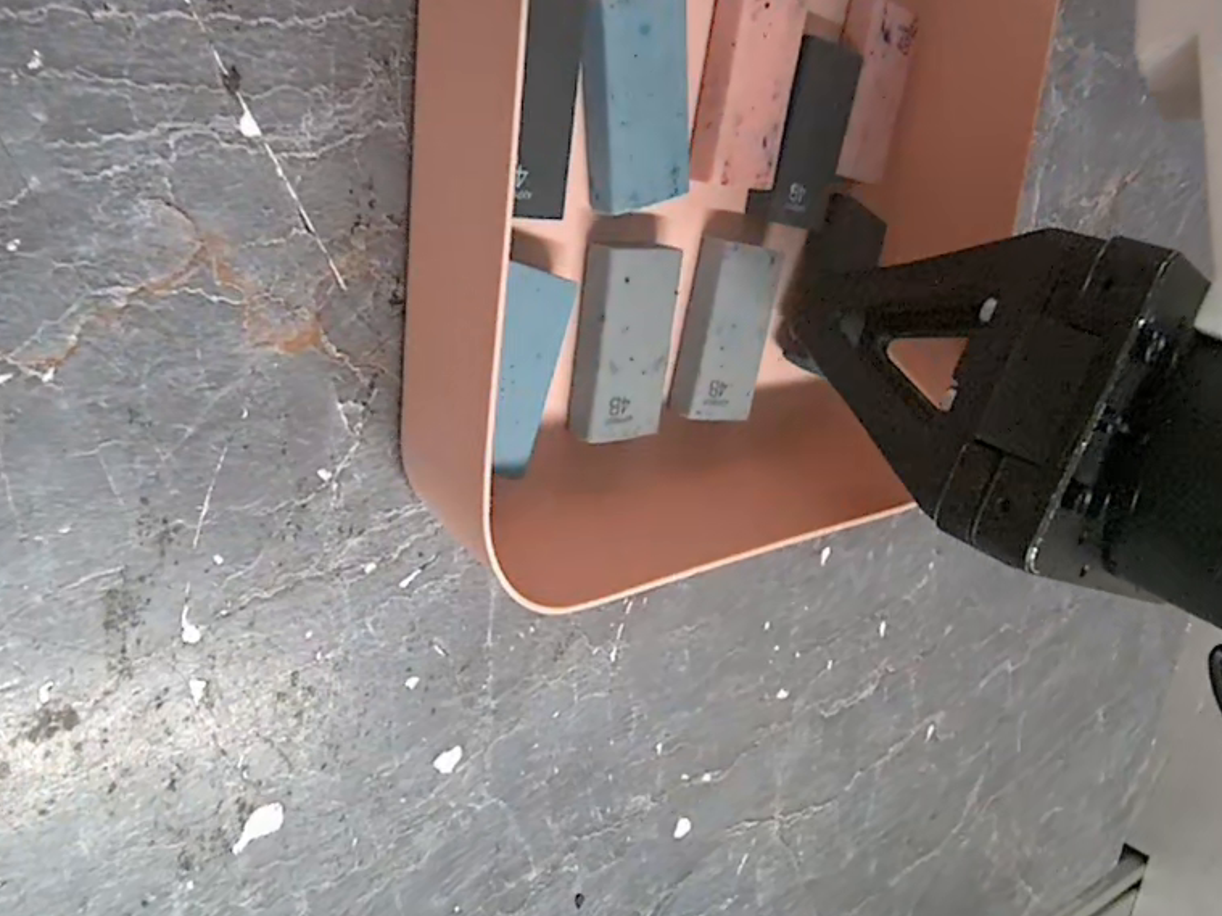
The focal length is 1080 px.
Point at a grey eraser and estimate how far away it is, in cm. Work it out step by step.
Position in the image: (635, 276)
Opposite edges: (611, 439), (636, 246)
Apparent span = √((636 − 611)² + (439 − 246)²) = 195 px
Physical span ≈ 4.4 cm
Distance from the camera = focal length × physical span / apparent span = 1080 × 4.4 / 195 = 24.4 cm
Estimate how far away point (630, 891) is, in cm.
34.0
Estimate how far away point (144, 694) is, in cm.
21.4
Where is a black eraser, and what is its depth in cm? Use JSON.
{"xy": [828, 68], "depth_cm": 27.3}
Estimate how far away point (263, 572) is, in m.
0.223
